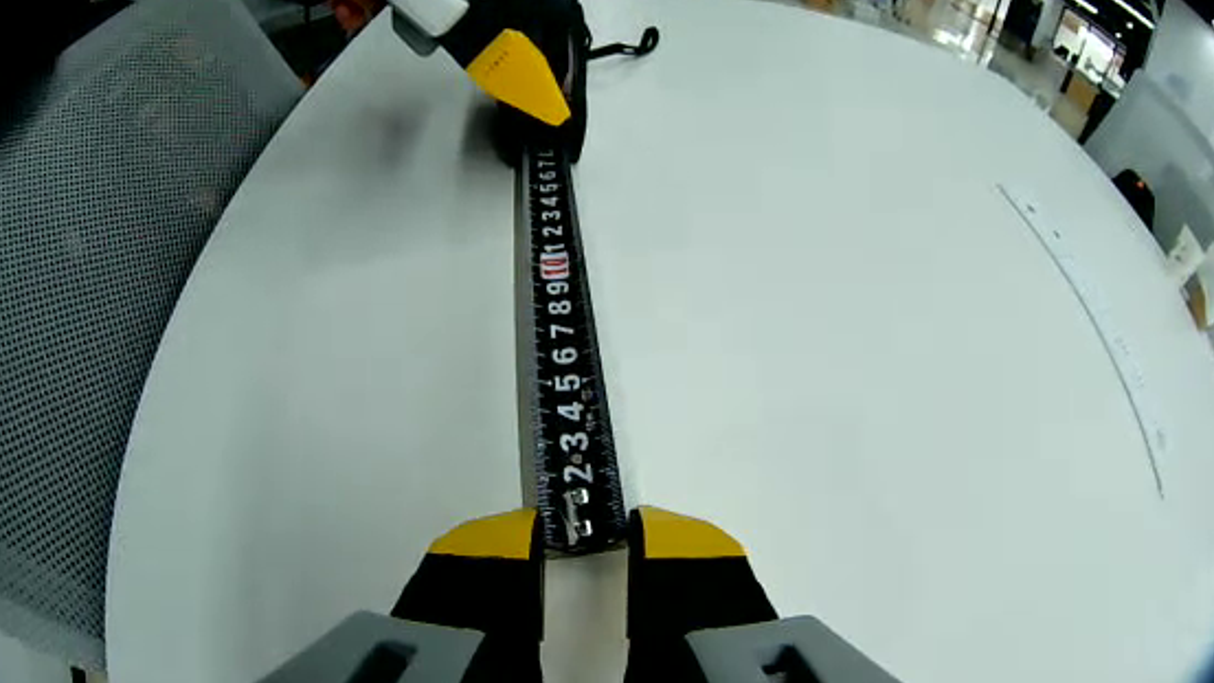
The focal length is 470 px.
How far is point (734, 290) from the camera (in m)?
0.185
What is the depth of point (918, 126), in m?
0.324
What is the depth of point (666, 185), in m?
0.229
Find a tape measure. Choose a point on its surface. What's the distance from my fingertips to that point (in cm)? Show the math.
Where the fingertips would meet: at (601, 491), depth: about 12.5 cm
Tape measure: at (578, 499), depth: about 11.0 cm
Ahead = object depth - fingertip depth = 11.0 - 12.5 = -1.5 cm
Right of the fingertips: about -0.6 cm
Down from the fingertips: about -0.5 cm
Distance = sqrt(ahead^2 + right^2 + down^2) = sqrt((-1.5)^2 + (-0.6)^2 + (-0.5)^2) = 1.7 cm
